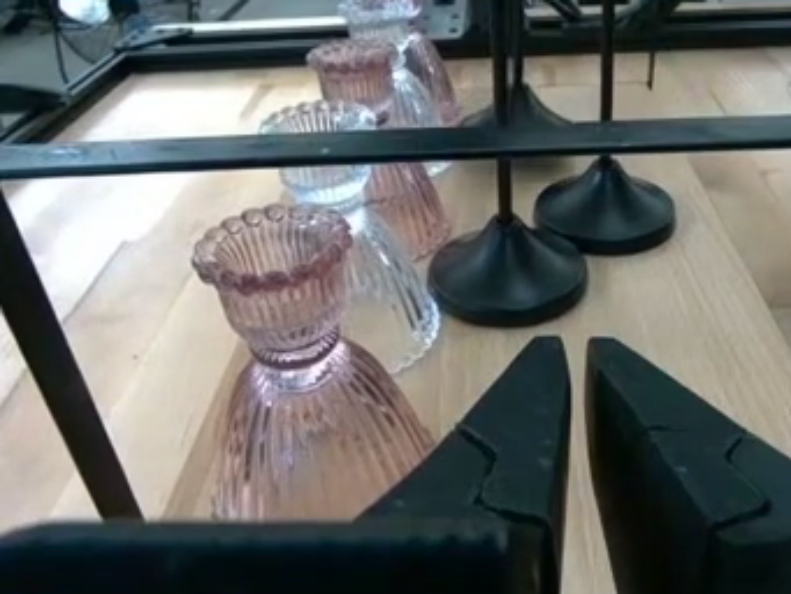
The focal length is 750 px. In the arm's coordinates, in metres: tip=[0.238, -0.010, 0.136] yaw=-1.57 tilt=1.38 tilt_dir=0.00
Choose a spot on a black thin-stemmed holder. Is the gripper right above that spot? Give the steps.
Black thin-stemmed holder: pixel (509, 274)
Going straight down, the gripper lands: below the picture
Error right in the picture ≈ -0.014 m
Error up in the picture ≈ 0.225 m
Picture right, in the arm's axes = (cos(yaw), sin(yaw)) = (cos(-1.57), sin(-1.57)) = (0.001, -1.000)
Picture up, in the arm's axes = (-sin(yaw), cos(yaw)) = (1.000, 0.001)
Move = error right × picture right + error up × picture up = -0.014 × (0.001, -1.000) + 0.225 × (1.000, 0.001) = (0.225, 0.014) m
Target = tip + move = (0.238, -0.010) + (0.225, 0.014) = (0.463, 0.004) m
Length of the move = √(0.225² + 0.014²) = 0.225 m
Lined up (within 0.02 m)? 0.225 ≥ 0.02, so no
